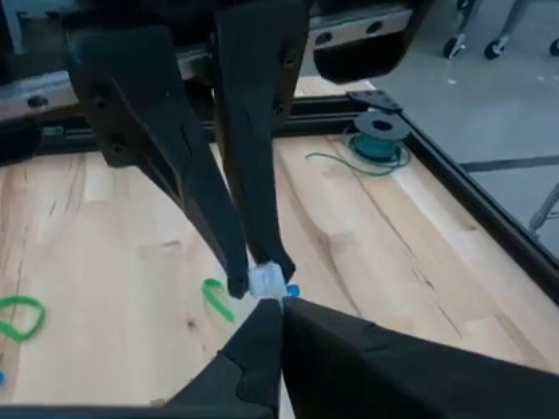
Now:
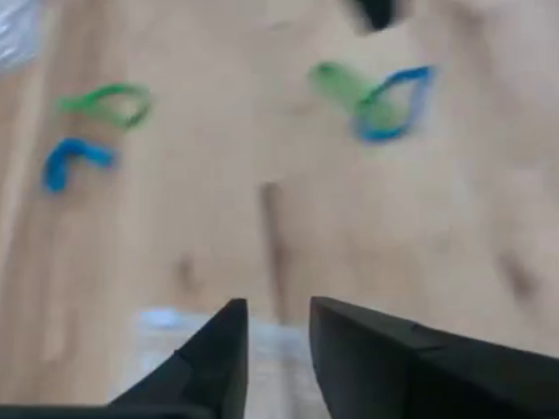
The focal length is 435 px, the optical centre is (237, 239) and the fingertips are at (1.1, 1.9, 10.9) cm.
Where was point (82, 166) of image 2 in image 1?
out of view
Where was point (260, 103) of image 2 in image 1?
[151, 317]
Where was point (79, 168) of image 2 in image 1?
out of view
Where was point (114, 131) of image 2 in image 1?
[7, 346]
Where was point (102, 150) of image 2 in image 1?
out of view
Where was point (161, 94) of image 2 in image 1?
[57, 307]
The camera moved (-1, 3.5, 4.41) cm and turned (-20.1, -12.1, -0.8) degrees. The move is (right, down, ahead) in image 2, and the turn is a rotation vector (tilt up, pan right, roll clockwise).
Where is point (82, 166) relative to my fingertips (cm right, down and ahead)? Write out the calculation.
Same point in image 1: out of view, so can't triangulate
Estimated depth ≈ 30.7 cm
Right of the camera = (x - centre x) × depth / focal length = (82 - 237) × 30.7 / 435 = -10.9 cm
Down from the camera = (y - centre y) × depth / focal length = (166 - 239) × 30.7 / 435 = -5.2 cm
Offset = (right, down, depth) - fingertips = (-10.9, -5.2, 30.7) - (1.1, 1.9, 10.9) = (-12.0, -7.1, 19.8) cm
Between the fingers? no
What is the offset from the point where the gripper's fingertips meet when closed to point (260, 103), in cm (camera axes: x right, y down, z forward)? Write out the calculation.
Same point in image 1: (151, 317)
Lens distortion: small
Corrected for the turn = (151, 317) rotated by (20.1, 12.1, 0.8) degrees = (245, 162)
Shift in y = 162 - 103 = 59 px
Pixels from centre = 162 - 239 = -77 px
Depth = (focal length × move down - pixels from centre × move ahead) / shift = (435 × 3.5 - (-77) × 4.41) / 59 = (1522.5 - (-339.57)) / 59 = 1862.07 / 59 = 31.6 cm
Right of the camera = (x - centre x) × depth / focal length = (260 - 237) × 31.6 / 435 = 1.7 cm
Down from the camera = (y - centre y) × depth / focal length = (103 - 239) × 31.6 / 435 = -9.9 cm
Offset = (right, down, depth) - fingertips = (1.7, -9.9, 31.6) - (1.1, 1.9, 10.9) = (0.6, -11.8, 20.7) cm
Between the fingers? no
